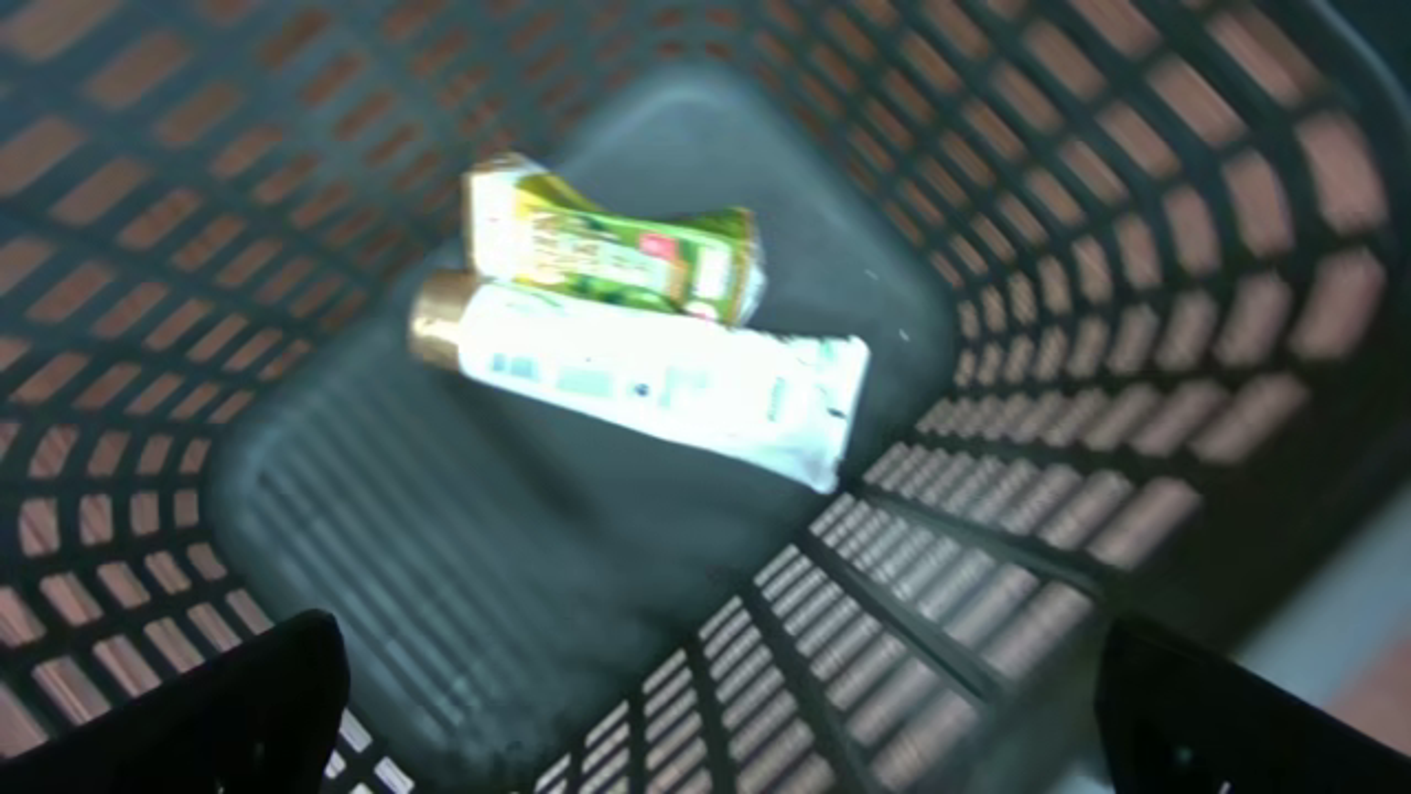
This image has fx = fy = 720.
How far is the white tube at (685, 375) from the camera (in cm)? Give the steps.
True size ≈ 18.9 cm
Opposite edges: (461, 317), (852, 418)
Apparent size = √((852 − 461)² + (418 − 317)²) = 404 px
Distance from the camera = focal length × true size ÷ apparent size = 720 × 18.9 ÷ 404 = 33.7 cm
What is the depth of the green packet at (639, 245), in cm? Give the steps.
True size ≈ 13.6 cm
Opposite edges: (466, 208), (761, 271)
Apparent size = √((761 − 466)² + (271 − 208)²) = 302 px
Distance from the camera = focal length × true size ÷ apparent size = 720 × 13.6 ÷ 302 = 32.4 cm
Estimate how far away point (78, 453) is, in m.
0.273
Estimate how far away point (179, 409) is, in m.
0.303
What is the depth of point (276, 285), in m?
0.289
